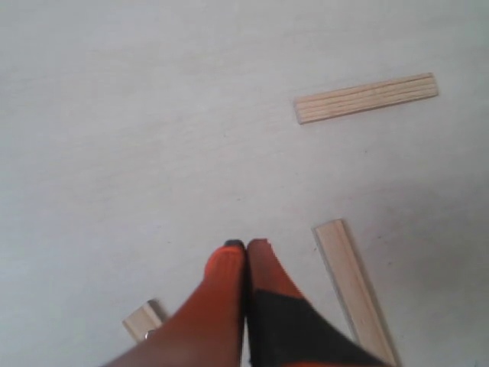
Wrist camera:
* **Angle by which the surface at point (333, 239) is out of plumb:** 80°
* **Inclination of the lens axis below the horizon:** 77°
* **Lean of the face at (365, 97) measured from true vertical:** 87°
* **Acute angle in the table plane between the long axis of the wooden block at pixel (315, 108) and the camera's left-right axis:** 14°
